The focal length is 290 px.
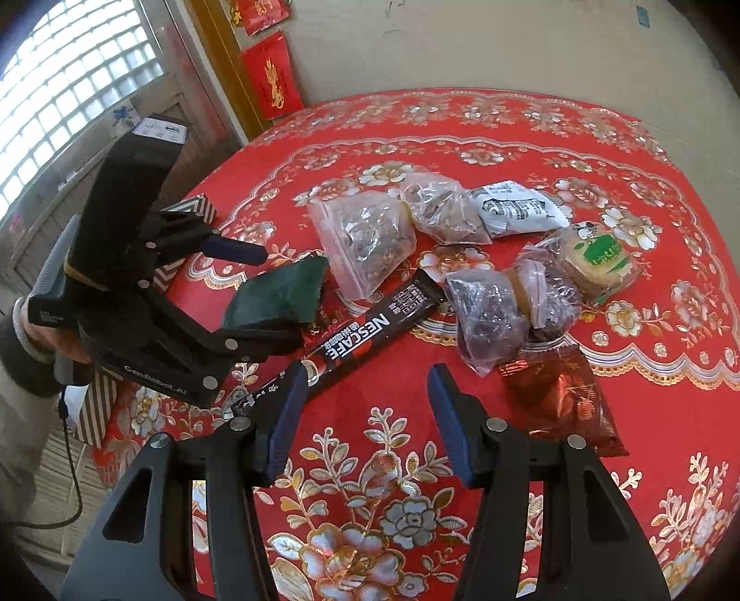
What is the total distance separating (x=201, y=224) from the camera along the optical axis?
193mm

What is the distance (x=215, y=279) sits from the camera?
0.812ft

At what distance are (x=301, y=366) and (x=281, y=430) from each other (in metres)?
0.036

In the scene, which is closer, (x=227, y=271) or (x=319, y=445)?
(x=319, y=445)

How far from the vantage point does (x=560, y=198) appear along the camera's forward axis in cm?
19.8

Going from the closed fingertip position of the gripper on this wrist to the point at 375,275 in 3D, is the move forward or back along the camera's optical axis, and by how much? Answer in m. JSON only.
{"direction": "forward", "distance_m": 0.049}

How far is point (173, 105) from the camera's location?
0.483 metres

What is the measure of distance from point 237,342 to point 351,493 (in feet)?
0.318

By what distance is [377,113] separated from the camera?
43.0cm

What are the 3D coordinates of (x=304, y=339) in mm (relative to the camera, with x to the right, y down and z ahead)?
(-40, 23, 179)

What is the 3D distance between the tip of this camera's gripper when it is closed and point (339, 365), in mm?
29

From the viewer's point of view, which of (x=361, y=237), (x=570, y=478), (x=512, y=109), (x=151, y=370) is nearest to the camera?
(x=570, y=478)

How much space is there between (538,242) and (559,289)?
75mm

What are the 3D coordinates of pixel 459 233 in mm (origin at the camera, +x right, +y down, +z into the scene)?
(62, -46, 179)

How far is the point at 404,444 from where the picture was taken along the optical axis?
0.128 m

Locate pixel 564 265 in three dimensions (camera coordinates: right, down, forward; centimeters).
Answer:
(12.3, -2.3, 14.5)

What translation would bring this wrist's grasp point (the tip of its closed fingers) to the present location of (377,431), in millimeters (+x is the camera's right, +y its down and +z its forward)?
(5, 29, 6)

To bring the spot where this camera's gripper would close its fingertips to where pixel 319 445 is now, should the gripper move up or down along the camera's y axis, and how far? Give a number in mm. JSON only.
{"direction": "down", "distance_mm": 40}

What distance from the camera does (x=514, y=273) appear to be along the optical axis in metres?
0.124

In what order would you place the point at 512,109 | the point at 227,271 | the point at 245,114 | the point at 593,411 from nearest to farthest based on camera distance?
the point at 593,411
the point at 227,271
the point at 512,109
the point at 245,114

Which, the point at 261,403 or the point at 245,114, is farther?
the point at 245,114

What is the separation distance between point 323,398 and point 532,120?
1.468 feet

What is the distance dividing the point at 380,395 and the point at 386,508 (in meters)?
0.061

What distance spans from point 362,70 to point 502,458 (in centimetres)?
75.0

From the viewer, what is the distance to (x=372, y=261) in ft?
0.584

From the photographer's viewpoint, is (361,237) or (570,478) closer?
(570,478)

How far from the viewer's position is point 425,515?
0.103 m
